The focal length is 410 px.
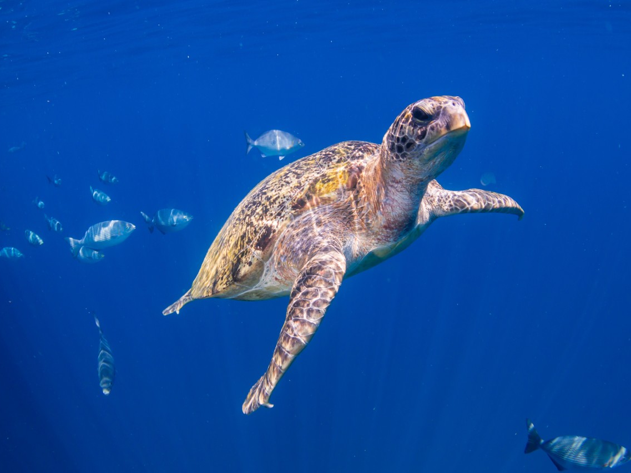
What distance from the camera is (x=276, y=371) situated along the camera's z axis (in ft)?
8.75

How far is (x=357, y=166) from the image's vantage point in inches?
156

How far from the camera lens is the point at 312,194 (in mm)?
3833

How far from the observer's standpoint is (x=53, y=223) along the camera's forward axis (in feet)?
31.1

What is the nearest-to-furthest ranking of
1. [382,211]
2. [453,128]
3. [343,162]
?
1. [453,128]
2. [382,211]
3. [343,162]

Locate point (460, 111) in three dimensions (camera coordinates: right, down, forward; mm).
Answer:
(905, -784, 2504)

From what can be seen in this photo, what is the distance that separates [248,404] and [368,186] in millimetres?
2035

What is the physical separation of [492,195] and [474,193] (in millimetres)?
255

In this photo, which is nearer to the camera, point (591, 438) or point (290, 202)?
point (290, 202)

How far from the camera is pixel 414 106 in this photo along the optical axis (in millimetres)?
2620

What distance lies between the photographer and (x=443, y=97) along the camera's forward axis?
263 centimetres

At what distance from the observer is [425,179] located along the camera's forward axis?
3148 mm

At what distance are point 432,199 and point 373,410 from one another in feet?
29.3

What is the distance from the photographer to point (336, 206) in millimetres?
3761

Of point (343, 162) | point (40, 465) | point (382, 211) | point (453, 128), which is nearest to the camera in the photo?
point (453, 128)

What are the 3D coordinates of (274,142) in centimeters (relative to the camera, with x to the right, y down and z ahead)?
(-90, -208, 895)

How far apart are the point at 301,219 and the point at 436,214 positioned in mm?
1596

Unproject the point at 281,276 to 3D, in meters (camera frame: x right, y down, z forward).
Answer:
(-0.32, 0.39, 3.91)

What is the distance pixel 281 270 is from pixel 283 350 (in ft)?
4.04

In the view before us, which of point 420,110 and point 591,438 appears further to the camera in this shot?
point 591,438

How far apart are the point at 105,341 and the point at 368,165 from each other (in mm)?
5153

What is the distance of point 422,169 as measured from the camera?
9.85ft

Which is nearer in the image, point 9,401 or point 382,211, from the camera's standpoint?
point 382,211
